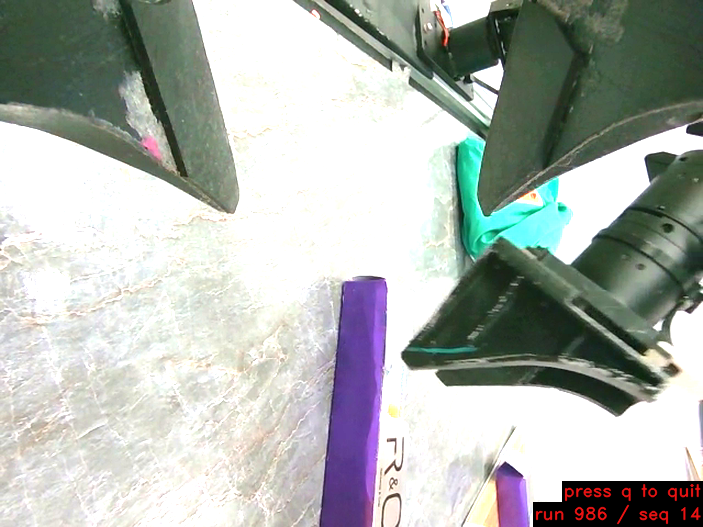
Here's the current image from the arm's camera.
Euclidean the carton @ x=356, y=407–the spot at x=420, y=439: 16.4 centimeters.
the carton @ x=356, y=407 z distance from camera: 29.7 centimeters.
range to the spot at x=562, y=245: 78.1 centimeters.
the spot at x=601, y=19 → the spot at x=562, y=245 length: 78.1 centimeters.
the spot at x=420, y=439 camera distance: 42.8 centimeters.
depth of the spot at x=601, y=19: 7.6 centimeters.
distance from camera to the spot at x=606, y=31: 7.4 centimeters.
